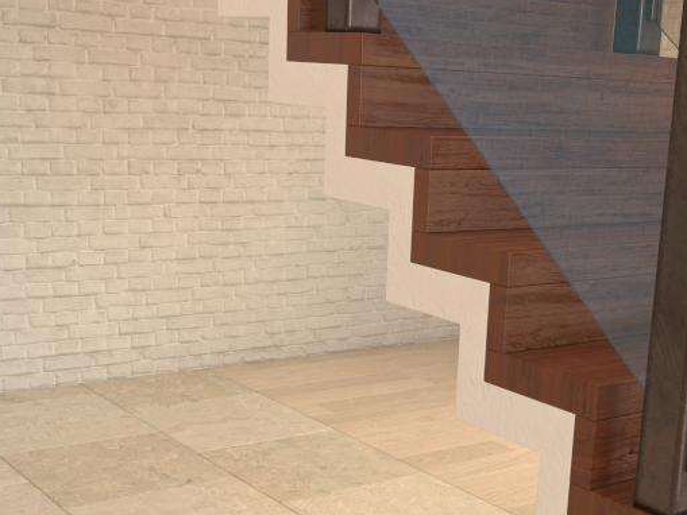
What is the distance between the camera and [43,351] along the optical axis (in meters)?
5.91

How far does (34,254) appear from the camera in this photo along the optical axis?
582 centimetres

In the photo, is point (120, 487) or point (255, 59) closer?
point (120, 487)

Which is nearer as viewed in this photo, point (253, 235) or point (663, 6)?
point (663, 6)

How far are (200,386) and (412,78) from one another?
3.73 meters

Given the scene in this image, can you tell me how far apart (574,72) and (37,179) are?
164 inches

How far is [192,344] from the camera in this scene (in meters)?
6.35

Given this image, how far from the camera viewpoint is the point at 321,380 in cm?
623

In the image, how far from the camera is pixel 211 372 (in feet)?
20.7

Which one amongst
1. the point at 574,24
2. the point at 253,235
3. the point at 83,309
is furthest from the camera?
the point at 253,235

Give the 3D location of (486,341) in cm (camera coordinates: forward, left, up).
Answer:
(220, -27, -16)

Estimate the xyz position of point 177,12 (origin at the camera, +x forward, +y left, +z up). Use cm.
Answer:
(604, 80, 119)

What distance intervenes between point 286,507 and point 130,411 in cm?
142

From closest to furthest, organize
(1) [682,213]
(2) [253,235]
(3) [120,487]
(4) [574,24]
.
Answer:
(1) [682,213], (4) [574,24], (3) [120,487], (2) [253,235]

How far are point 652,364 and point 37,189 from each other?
4.40 meters

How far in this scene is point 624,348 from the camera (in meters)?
1.97

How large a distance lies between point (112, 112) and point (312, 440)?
1.93 meters

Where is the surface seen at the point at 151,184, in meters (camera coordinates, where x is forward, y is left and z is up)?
(6.10, 0.95, 0.36)

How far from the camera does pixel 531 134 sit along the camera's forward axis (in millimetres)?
2142

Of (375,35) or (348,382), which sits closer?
(375,35)

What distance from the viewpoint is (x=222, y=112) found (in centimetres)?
625

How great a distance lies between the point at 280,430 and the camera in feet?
17.5

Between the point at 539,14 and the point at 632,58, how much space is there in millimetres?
243
